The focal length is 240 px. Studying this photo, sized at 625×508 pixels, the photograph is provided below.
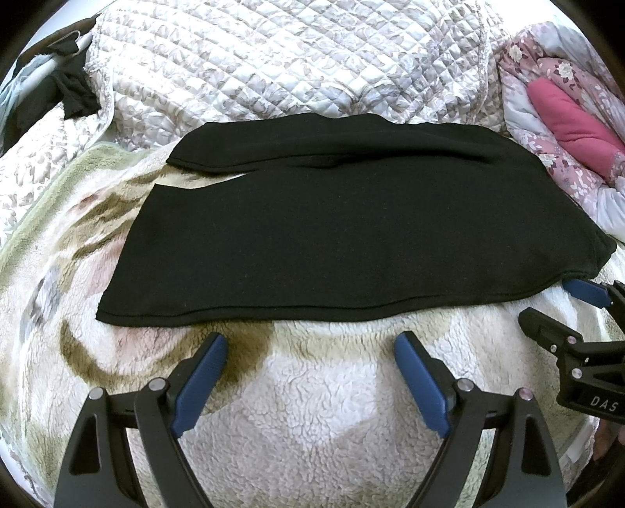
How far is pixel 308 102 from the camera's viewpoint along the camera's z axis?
1.105 feet

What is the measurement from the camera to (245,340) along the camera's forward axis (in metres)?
0.12

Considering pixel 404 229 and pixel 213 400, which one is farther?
pixel 404 229

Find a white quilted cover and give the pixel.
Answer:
[293, 59]

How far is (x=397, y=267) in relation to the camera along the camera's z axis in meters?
0.13

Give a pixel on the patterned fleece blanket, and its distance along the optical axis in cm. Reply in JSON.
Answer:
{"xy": [313, 411], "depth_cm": 9.0}

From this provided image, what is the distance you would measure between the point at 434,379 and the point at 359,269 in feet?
0.25

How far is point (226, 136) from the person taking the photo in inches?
10.91

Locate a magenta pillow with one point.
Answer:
(570,125)

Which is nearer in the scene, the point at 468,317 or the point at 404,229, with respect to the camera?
the point at 468,317

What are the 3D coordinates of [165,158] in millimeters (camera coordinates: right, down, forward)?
(-176, -135, 233)

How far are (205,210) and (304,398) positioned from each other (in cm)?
16.6

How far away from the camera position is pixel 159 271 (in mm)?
145

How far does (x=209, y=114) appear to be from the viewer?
0.33 meters

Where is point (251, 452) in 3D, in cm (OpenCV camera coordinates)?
(-2.4, 7.8, 7.8)

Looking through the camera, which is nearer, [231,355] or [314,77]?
[231,355]

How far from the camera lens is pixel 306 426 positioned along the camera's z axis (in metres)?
0.09

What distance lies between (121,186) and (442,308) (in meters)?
0.32

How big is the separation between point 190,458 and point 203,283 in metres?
0.10

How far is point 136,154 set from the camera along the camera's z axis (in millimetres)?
316
